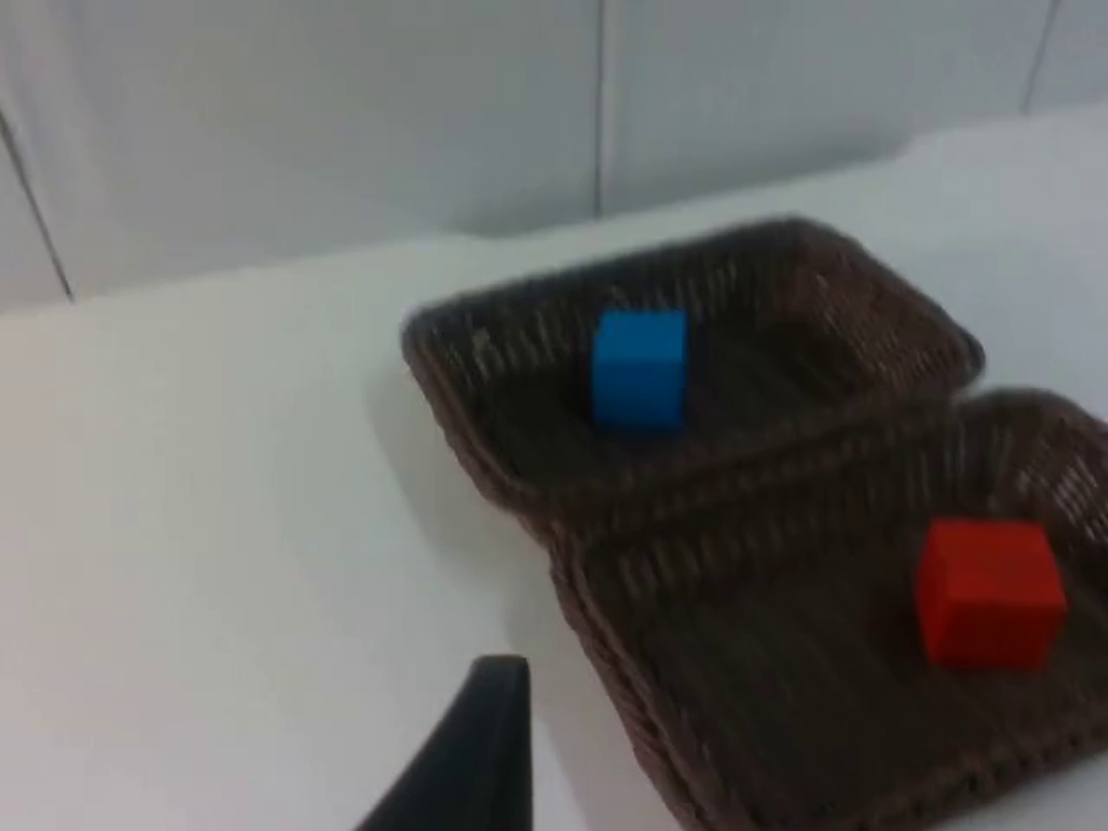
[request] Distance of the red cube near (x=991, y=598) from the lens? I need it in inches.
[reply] Seen from the camera, the red cube near (x=991, y=598) lies at a depth of 18.2 inches.
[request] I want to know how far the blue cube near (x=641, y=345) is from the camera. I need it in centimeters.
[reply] The distance between the lens and the blue cube near (x=641, y=345) is 58.9 centimeters.
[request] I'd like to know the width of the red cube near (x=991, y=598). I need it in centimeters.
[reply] The red cube near (x=991, y=598) is approximately 6.6 centimeters in width.
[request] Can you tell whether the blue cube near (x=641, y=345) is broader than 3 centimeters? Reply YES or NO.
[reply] YES
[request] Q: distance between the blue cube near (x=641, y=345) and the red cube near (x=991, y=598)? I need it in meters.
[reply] The straight-line distance between the blue cube near (x=641, y=345) and the red cube near (x=991, y=598) is 0.225 meters.
